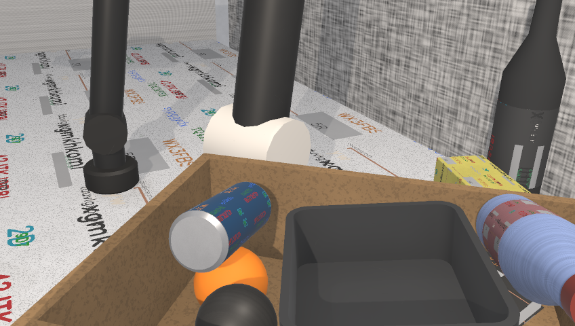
distance from camera to pixel 538,316? A rough figure will do. Answer in a sentence. -> In this image, the depth of pixel 538,316 is roughly 51 cm.
Tell me by how much pixel 176,283 is farther from the camera than the can at 218,226. A rough figure will do. Answer in a sentence. -> The depth gap between the can at 218,226 and the farther pixel 176,283 is 11 cm.
Estimate depth: pixel 243,97. A rough figure will do. Answer in a sentence. -> The camera depth at pixel 243,97 is 62 cm.
So how far away from us is pixel 184,303 in this picture? A rough figure will do. Answer in a sentence. -> Along the camera's viewing axis, pixel 184,303 is 52 cm out.
Say which is more distant from the camera: pixel 297,155 or pixel 380,29. Answer in a sentence. -> When pixel 297,155 and pixel 380,29 are compared by camera distance, the farther is pixel 380,29.
